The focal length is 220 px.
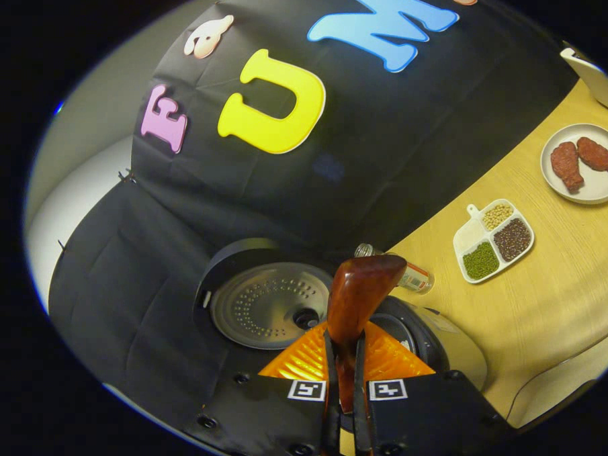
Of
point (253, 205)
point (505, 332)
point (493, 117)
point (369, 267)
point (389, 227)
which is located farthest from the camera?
point (253, 205)

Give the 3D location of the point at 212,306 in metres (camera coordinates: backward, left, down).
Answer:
(-0.261, 0.133, 0.121)

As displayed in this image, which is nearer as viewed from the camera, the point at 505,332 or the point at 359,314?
the point at 359,314

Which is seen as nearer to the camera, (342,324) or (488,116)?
(342,324)

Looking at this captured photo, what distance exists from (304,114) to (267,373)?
1.947 ft

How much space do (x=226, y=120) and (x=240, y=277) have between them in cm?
58.5

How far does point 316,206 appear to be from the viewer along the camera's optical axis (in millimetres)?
670

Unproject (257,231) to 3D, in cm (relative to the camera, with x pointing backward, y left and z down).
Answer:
(-80.8, 17.9, 1.4)

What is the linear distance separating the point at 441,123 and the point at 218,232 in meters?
0.926

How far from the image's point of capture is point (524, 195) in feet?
0.785

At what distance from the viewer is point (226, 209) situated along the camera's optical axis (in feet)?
2.609

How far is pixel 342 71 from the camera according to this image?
0.399 metres

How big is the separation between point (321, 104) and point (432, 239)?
1.645 ft

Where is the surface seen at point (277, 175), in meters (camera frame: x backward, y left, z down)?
(-0.645, 0.088, -0.182)

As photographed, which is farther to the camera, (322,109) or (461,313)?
(322,109)

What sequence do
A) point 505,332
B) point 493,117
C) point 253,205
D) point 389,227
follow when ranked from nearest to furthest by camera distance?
1. point 505,332
2. point 493,117
3. point 389,227
4. point 253,205

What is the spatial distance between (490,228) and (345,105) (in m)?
0.477

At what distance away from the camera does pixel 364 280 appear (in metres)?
0.079

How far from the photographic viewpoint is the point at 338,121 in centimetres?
49.4

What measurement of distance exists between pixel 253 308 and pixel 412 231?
54.9 centimetres

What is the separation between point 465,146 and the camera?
15.94 inches

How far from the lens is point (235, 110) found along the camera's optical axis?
1.796 ft

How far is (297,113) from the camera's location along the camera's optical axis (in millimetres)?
503
